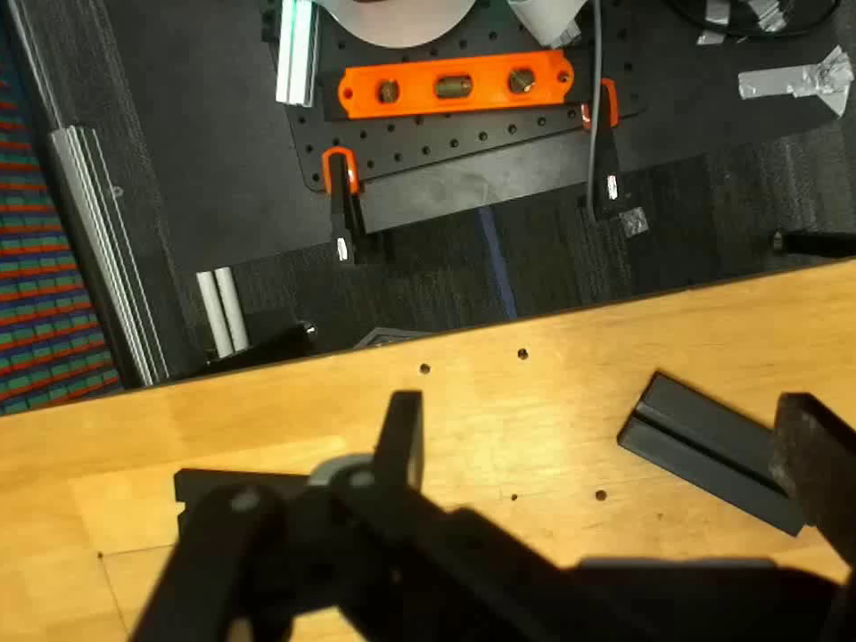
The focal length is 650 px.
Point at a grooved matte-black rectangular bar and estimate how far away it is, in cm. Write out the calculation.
Pixel: (686, 433)
Opposite edges: (705, 489), (744, 416)
Span in pixels = √((744 − 705)² + (489 − 416)²) = 83 px
Actual span ≈ 6.3 cm
Depth = focal length × actual span / span in pixels = 650 × 6.3 / 83 = 49.3 cm
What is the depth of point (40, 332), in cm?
123.5
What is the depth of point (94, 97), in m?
1.41
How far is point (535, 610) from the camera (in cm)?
7.8
